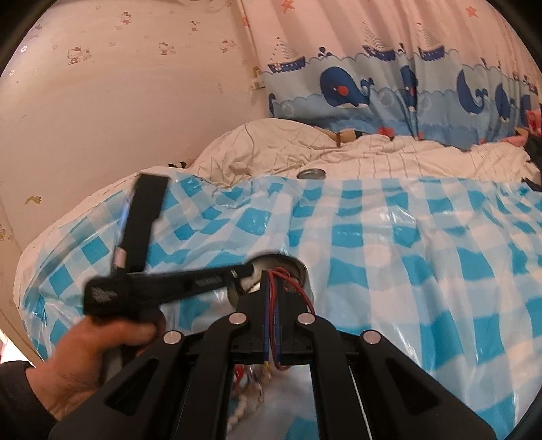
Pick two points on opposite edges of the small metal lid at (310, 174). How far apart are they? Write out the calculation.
Real size ~ 9.7 cm
Endpoints: (297, 174), (325, 174)
Apparent size = 325 - 297 = 28 px
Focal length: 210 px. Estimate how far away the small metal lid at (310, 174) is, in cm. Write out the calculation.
Distance = focal length * real size / apparent size = 210 * 9.7 / 28 = 72.7 cm
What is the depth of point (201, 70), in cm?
90.7
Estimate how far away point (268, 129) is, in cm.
94.8
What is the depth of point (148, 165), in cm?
75.4
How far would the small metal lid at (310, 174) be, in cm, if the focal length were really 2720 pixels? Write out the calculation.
Distance = focal length * real size / apparent size = 2720 * 9.7 / 28 = 942.3 cm
